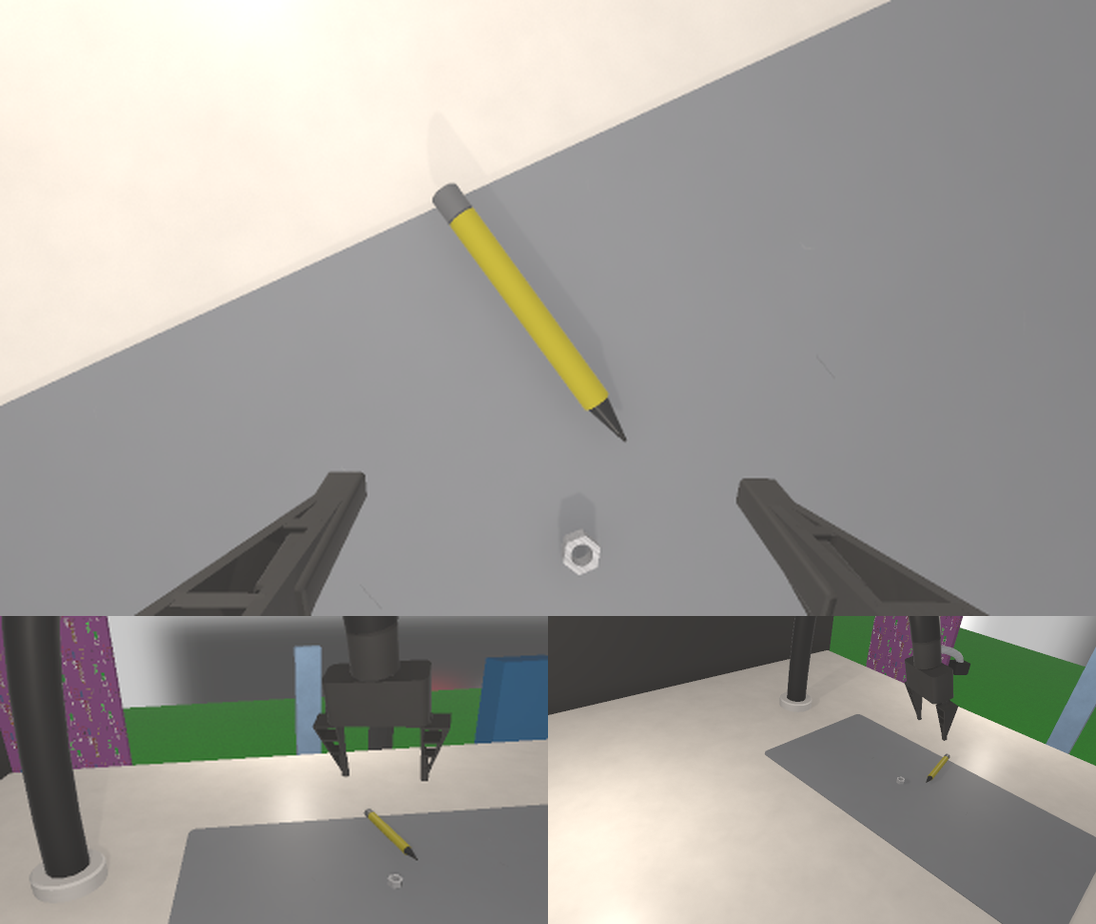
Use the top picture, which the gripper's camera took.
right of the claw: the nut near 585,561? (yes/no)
yes
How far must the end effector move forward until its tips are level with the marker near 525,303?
0.109 meters
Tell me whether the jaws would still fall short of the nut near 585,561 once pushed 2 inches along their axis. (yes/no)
yes
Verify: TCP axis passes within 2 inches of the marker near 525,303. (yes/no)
yes
